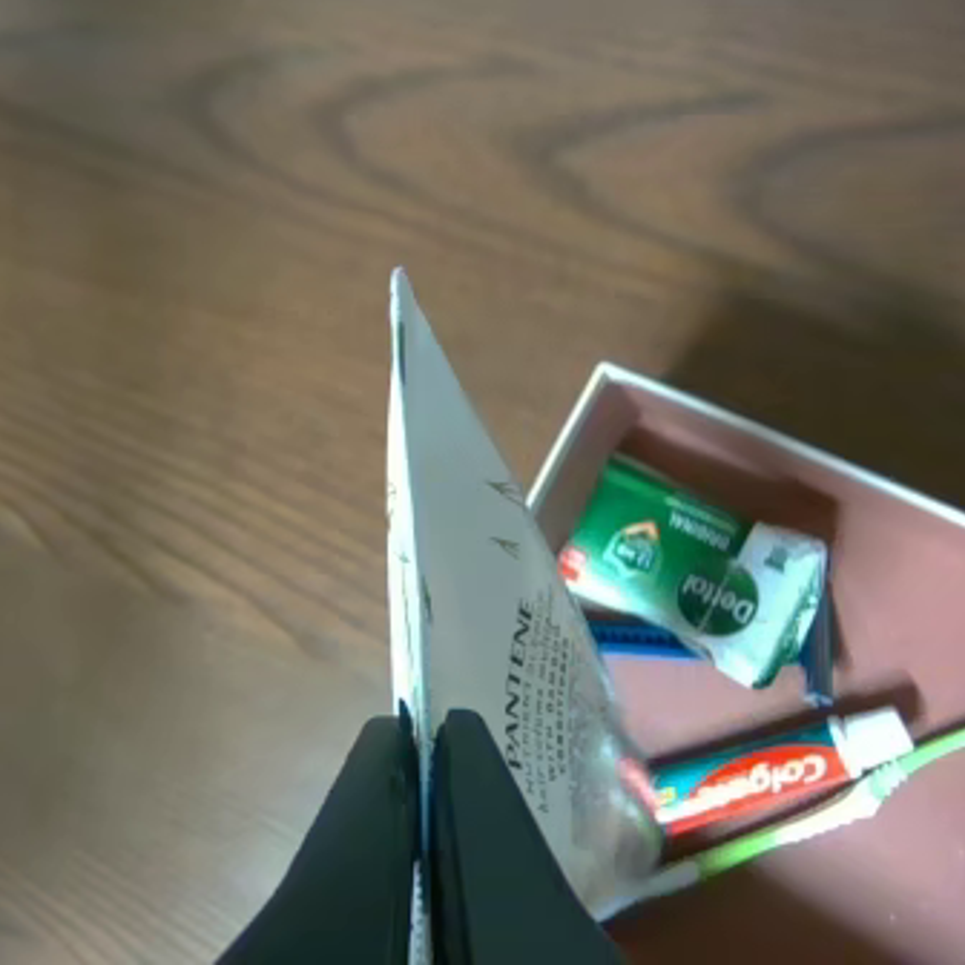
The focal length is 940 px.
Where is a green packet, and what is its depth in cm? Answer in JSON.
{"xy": [676, 564], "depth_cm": 33.5}
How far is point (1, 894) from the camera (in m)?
0.474
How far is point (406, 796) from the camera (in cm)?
7.5
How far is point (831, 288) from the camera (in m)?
0.366
